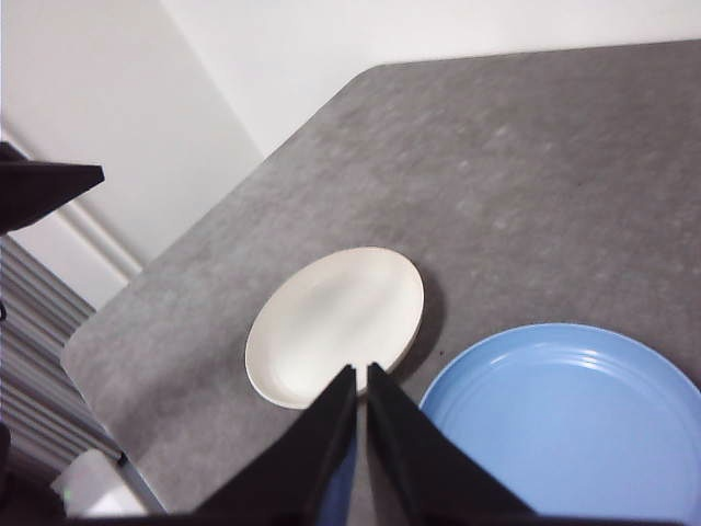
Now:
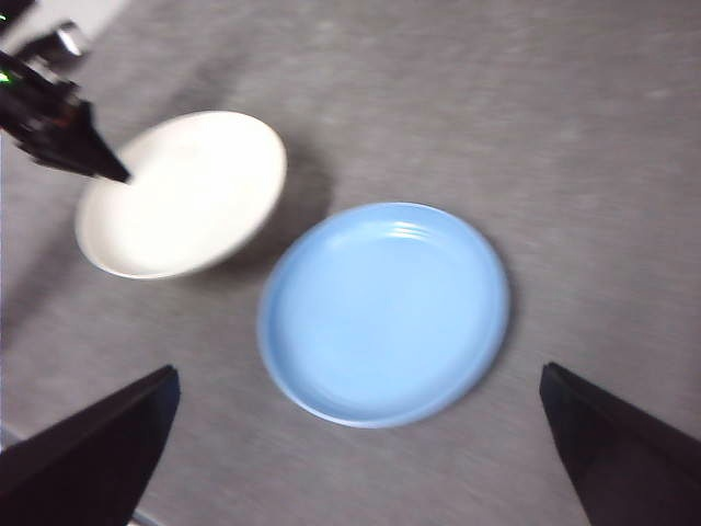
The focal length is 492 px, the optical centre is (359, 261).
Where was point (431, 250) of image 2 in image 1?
[622, 390]
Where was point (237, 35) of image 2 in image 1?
[417, 141]
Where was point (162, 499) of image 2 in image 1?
out of view
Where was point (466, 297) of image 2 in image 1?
[670, 462]
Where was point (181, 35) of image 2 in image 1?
[366, 141]
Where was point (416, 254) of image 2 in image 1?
[602, 393]
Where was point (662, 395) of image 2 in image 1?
out of view
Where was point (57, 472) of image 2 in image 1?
on the gripper
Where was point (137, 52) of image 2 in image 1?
[326, 155]
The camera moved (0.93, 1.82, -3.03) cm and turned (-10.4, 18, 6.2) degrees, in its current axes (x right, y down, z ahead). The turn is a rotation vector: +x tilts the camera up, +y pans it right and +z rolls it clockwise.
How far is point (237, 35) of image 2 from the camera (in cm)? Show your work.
Match in image 1: (417, 141)
Lens distortion: small
With the camera's turn undone = (417, 141) rotated by (10.4, -18, -6.2) degrees = (240, 40)
Shift in y = 40 - 35 = 5 px, too small to triangulate
Depth ≈ 69.9 cm
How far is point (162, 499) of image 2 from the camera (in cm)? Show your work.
Match in image 1: out of view, so can't triangulate
Depth ≈ 38.6 cm
